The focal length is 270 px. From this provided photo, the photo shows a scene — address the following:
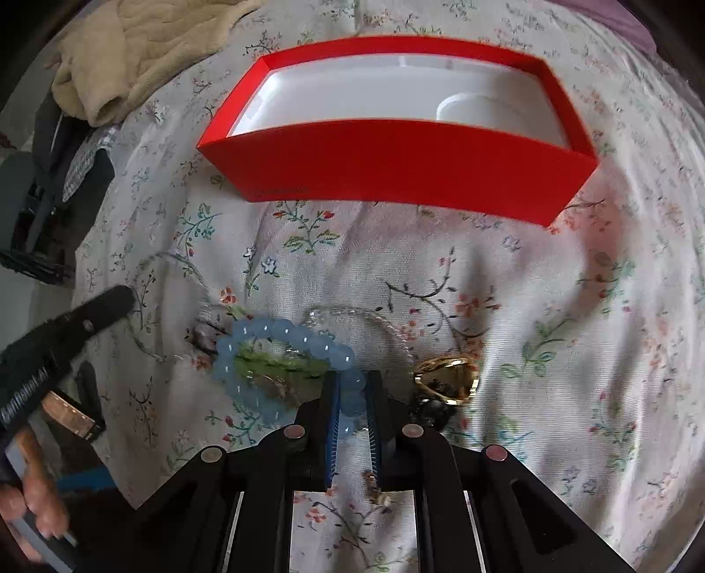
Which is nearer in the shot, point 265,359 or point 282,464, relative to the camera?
point 282,464

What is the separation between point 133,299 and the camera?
12.9cm

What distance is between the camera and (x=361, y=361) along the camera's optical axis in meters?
0.123

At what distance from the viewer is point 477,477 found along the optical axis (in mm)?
62

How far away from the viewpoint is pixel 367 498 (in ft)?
0.355

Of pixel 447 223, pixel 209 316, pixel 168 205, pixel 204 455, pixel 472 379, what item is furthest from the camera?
pixel 168 205

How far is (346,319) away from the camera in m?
0.127

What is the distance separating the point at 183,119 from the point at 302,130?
0.282 meters

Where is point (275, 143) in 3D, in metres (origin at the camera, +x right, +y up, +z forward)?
(-0.034, 0.071, 0.097)

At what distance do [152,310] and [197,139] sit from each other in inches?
6.25

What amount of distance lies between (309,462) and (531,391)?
3.95 inches

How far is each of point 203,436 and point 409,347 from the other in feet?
0.417

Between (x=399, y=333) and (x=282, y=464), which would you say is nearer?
(x=282, y=464)

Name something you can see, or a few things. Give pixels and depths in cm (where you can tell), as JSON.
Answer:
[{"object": "clear bead chain", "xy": [347, 310]}, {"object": "open red box", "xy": [396, 159], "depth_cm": 9.8}, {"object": "pale blue bead bracelet", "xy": [282, 331]}]

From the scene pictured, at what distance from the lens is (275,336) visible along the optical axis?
0.130 m

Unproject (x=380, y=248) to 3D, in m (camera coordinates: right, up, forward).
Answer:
(0.013, 0.029, 0.126)

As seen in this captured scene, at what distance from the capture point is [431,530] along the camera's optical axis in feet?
0.137

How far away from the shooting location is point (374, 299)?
0.407ft
